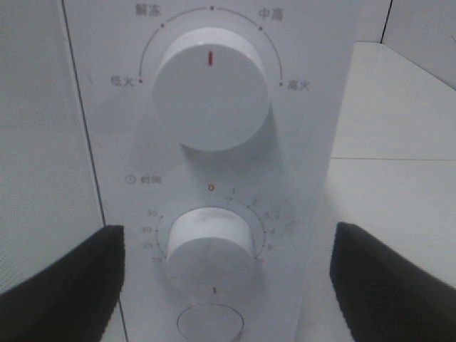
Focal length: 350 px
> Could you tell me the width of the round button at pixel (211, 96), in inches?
1.4 in
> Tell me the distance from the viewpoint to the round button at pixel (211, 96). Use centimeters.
10.8 cm
